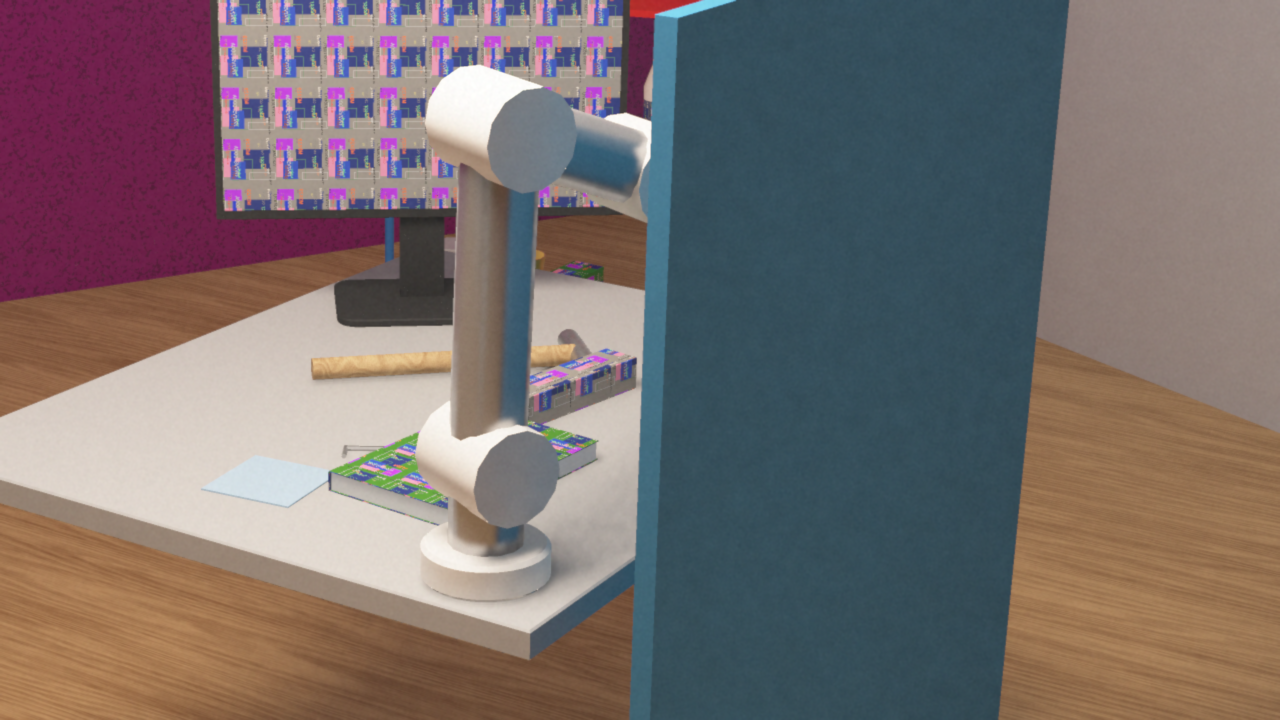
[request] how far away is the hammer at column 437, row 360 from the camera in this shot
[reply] approximately 2.53 meters
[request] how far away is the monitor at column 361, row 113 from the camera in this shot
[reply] approximately 2.68 meters
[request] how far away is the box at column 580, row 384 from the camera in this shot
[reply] approximately 2.43 meters
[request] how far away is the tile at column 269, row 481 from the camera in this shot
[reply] approximately 2.22 meters
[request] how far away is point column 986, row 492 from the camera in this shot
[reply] approximately 2.58 meters
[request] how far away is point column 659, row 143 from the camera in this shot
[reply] approximately 1.71 meters
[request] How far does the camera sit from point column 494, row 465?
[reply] approximately 1.93 meters
